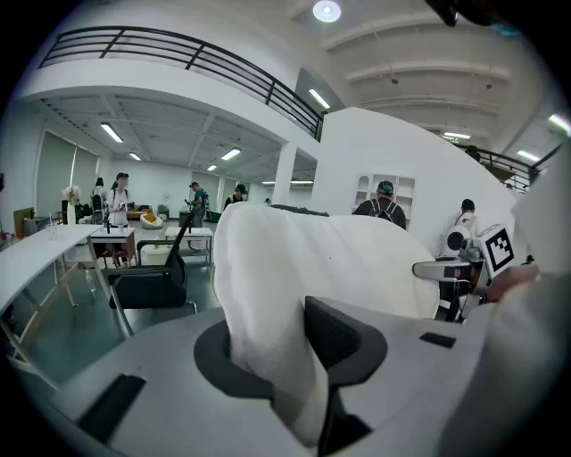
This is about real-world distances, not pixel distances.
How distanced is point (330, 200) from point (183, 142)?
4373mm

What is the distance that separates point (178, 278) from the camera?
2.391ft

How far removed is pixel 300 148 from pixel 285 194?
3.404 feet

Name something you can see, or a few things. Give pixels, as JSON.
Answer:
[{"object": "black office chair", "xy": [147, 280]}]

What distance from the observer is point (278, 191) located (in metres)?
2.61

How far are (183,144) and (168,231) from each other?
323.2 centimetres

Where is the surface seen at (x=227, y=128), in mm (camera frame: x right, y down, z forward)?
(-1300, -2195, 2361)

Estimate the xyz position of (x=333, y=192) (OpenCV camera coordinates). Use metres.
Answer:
(0.949, -0.775, 2.660)

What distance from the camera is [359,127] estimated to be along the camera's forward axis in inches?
84.89

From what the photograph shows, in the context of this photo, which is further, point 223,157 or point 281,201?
point 223,157

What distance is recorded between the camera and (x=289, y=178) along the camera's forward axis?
102.79 inches

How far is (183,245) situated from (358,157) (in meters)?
3.92

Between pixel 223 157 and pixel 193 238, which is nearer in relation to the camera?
pixel 193 238

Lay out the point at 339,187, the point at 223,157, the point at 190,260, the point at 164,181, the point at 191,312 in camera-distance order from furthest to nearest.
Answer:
the point at 164,181 > the point at 223,157 > the point at 339,187 > the point at 190,260 > the point at 191,312

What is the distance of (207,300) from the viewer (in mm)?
1208

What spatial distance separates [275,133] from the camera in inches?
82.94

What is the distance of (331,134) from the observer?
2.67m

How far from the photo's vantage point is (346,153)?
94.87 inches
